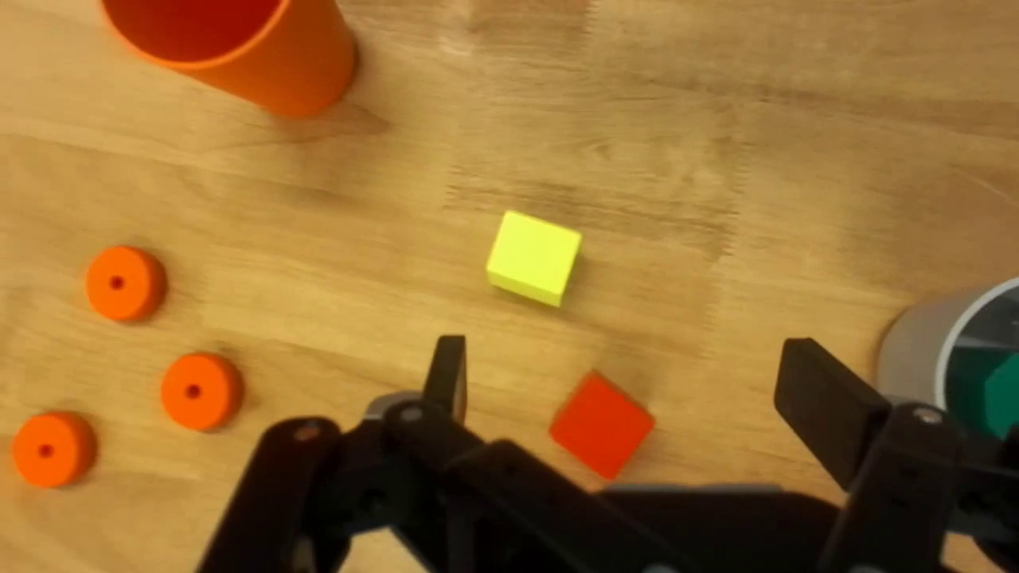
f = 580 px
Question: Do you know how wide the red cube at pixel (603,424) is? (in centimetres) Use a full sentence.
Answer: The width of the red cube at pixel (603,424) is 3.4 cm.

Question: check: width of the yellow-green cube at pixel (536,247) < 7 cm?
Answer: Yes.

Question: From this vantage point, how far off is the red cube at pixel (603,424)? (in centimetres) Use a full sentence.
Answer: The red cube at pixel (603,424) is at a depth of 24.1 cm.

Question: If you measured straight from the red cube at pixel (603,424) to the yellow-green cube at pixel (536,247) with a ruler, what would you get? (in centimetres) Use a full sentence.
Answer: The straight-line distance between the red cube at pixel (603,424) and the yellow-green cube at pixel (536,247) is 7.9 cm.

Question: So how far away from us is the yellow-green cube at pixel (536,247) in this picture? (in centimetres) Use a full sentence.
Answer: The yellow-green cube at pixel (536,247) has a depth from the camera of 24.6 cm.

